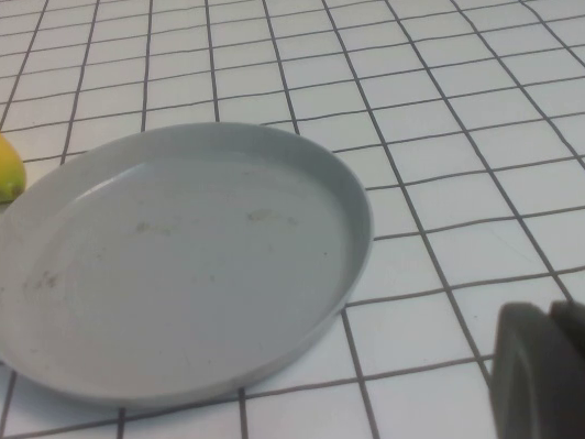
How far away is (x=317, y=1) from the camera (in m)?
0.572

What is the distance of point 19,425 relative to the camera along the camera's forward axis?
0.277 m

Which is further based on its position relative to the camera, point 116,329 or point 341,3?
point 341,3

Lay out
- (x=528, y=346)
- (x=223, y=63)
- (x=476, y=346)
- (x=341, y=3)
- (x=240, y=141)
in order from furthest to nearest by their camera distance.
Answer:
1. (x=341, y=3)
2. (x=223, y=63)
3. (x=240, y=141)
4. (x=476, y=346)
5. (x=528, y=346)

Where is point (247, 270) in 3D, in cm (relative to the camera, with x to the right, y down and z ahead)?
(-2.2, 2.5, 32.7)

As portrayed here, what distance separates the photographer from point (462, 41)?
0.496 metres

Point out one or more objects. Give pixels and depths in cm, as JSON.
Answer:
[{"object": "grey plate", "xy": [164, 261], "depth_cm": 33.8}]

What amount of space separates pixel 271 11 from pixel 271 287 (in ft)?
1.061

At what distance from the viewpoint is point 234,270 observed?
328 millimetres

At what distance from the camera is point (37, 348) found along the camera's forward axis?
0.991 ft

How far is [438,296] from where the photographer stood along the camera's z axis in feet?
1.010

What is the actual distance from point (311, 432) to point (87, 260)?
15.4 cm

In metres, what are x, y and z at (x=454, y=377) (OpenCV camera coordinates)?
(0.066, 0.065, 0.273)

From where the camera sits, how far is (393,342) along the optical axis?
0.290 meters

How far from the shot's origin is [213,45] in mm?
526

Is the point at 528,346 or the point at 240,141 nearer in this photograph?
the point at 528,346

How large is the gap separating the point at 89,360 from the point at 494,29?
1.245ft

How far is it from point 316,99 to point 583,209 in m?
0.187
